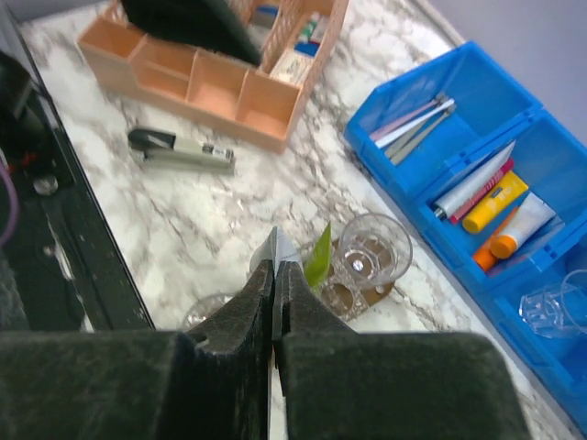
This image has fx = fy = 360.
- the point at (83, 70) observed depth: 60.1 cm
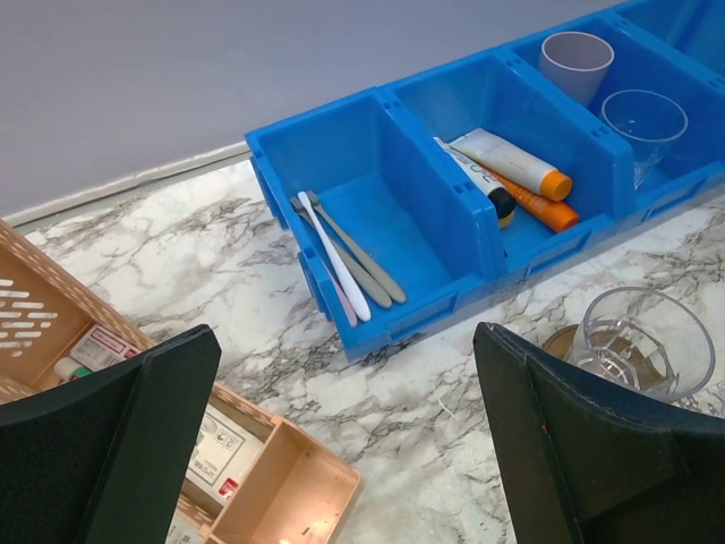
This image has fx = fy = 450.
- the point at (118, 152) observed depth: 56.1 cm
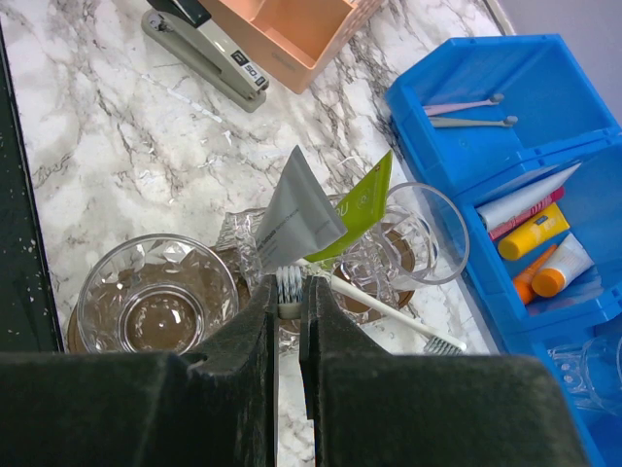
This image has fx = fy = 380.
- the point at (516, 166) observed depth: 37.2 cm
